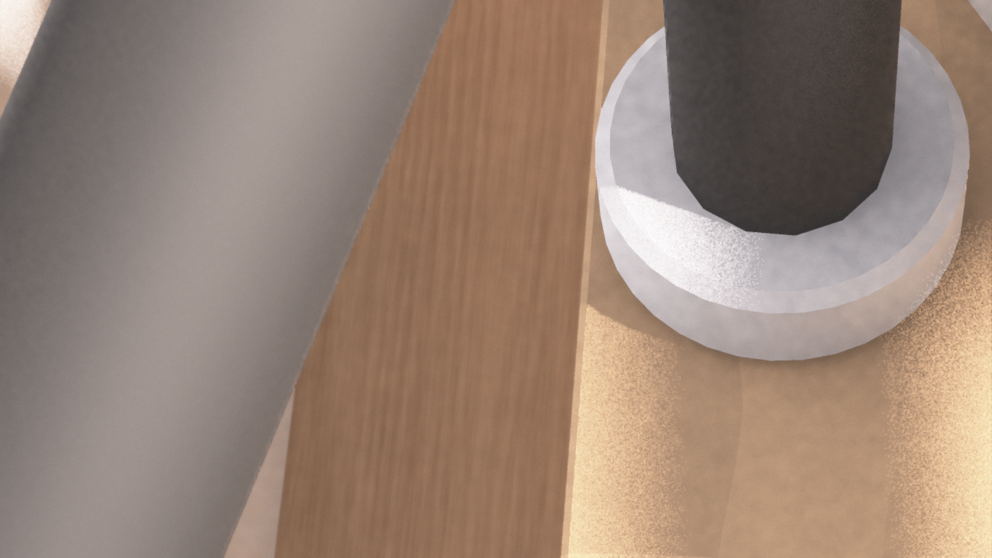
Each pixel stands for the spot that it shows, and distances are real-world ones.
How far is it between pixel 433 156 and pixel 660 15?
105.2 cm

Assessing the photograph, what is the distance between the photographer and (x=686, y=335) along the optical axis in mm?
781

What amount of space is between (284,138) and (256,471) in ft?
0.172

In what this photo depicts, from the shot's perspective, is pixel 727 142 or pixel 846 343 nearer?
pixel 727 142

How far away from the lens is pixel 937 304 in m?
0.785

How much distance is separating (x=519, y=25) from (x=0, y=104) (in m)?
0.796

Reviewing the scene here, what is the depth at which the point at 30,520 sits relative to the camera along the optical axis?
42.2 cm

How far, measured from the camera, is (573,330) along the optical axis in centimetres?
181.8

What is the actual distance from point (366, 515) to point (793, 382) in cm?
101.3

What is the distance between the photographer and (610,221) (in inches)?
30.44

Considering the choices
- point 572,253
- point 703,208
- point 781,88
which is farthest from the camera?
point 572,253

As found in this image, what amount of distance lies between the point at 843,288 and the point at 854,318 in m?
0.013

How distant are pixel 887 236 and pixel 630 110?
0.075m

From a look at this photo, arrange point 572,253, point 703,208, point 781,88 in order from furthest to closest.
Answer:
point 572,253, point 703,208, point 781,88

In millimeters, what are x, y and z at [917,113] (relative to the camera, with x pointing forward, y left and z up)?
(771, -108, 42)

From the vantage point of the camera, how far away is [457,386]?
5.929ft

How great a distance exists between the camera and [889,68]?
72.0 centimetres

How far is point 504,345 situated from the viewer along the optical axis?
181.7cm

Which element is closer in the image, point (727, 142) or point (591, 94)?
point (727, 142)

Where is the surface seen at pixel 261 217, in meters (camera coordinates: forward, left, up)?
(0.432, 0.033, 0.009)

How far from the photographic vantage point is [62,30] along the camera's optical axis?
0.440 meters

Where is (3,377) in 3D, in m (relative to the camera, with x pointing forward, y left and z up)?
(0.425, 0.069, -0.014)
